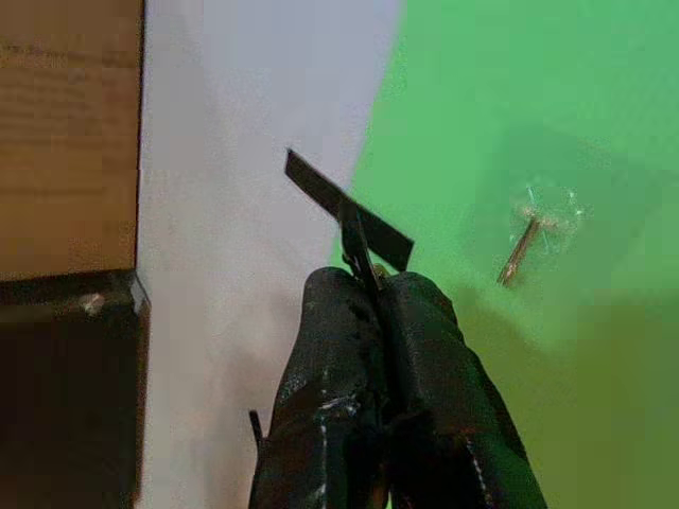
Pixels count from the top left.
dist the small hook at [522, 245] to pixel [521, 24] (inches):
3
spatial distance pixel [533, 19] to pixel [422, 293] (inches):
4
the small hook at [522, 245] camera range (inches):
6
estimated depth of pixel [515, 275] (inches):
6
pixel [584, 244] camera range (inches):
5
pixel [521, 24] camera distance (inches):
5
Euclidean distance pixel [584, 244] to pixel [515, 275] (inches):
1
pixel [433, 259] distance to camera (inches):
7
